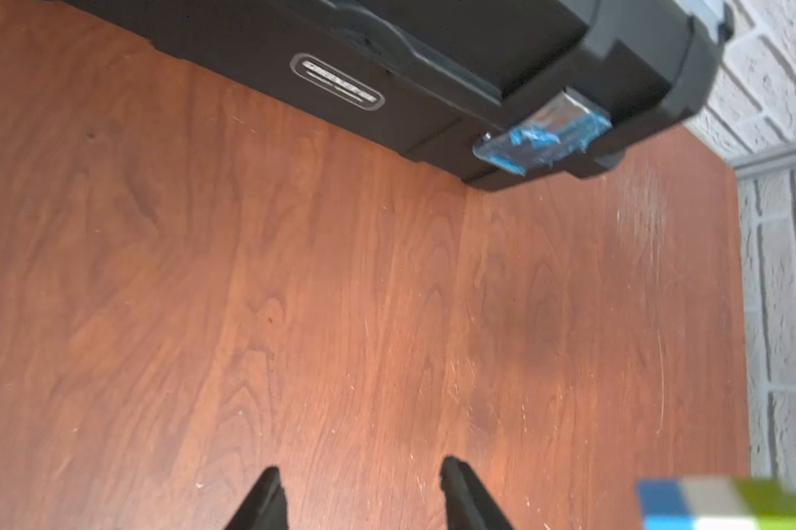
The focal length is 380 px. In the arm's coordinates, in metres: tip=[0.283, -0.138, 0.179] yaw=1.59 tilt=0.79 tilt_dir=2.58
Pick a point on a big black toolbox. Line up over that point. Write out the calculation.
Big black toolbox: at (426, 23)
Where the gripper would land: (241, 380)
Error right in the picture: about 0.053 m
Error up in the picture: about 0.167 m
Picture right, in the arm's axes = (cos(yaw), sin(yaw)) = (cos(1.59), sin(1.59)) = (-0.019, 1.000)
Picture up, in the arm's axes = (-sin(yaw), cos(yaw)) = (-1.000, -0.019)
Move = error right * picture right + error up * picture up = 0.053 * (-0.019, 1.000) + 0.167 * (-1.000, -0.019) = (-0.168, 0.050) m
Goal = tip + move = (0.283, -0.138) + (-0.168, 0.050) = (0.115, -0.088) m
Length of the move = sqrt((-0.168)^2 + 0.050^2) = 0.175 m
Lined up before moving (within 0.02 m)? 0.175 >= 0.02, so no
